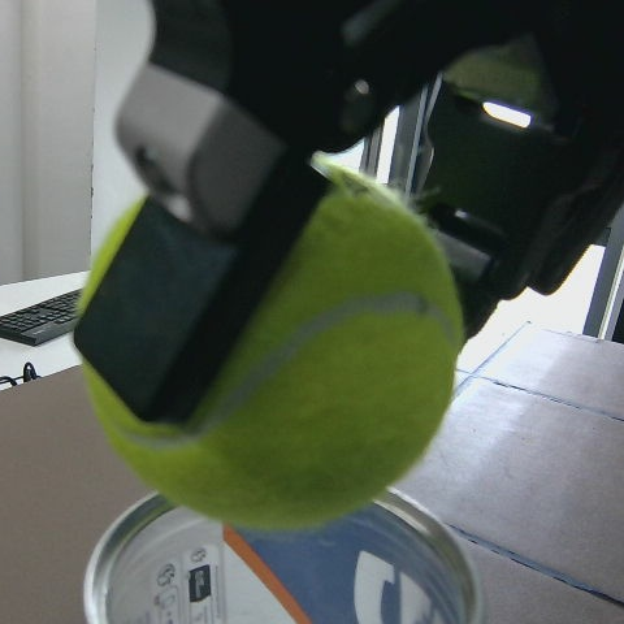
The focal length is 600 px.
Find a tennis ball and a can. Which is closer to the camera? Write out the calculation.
Tennis ball: pixel (328, 397), depth ≈ 10.9 cm
Can: pixel (386, 564), depth ≈ 15.9 cm
Comparison: 10.9 < 15.9
Answer: tennis ball
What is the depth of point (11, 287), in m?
1.461
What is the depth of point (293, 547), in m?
0.167
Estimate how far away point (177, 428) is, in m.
0.108
